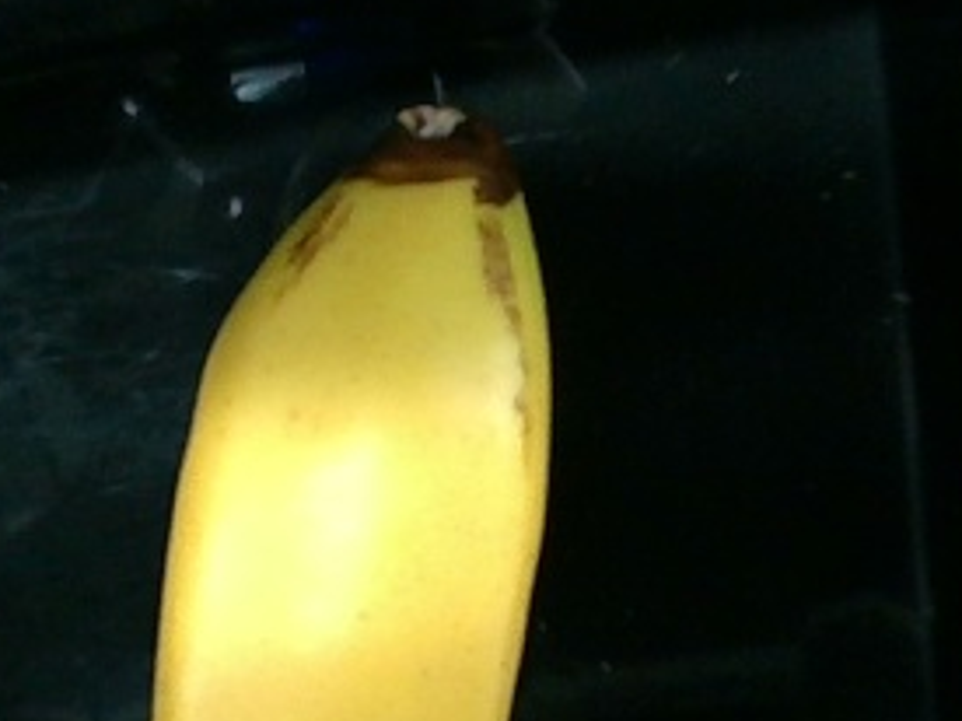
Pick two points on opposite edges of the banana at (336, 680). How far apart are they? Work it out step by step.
True span ≈ 3.2 cm
Edge pixels: (160, 655), (510, 705)
Span in pixels = sqrt((510 - 160)^2 + (705 - 655)^2) = 354 px
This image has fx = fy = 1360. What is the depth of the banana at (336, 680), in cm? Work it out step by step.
Distance = focal length * true span / span in pixels = 1360 * 3.2 / 354 = 12.3 cm
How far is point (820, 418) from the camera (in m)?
0.206
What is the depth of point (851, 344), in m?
0.202
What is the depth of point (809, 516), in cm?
21.1
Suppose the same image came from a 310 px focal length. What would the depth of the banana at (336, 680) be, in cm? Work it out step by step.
Distance = focal length * true span / span in pixels = 310 * 3.2 / 354 = 2.8 cm
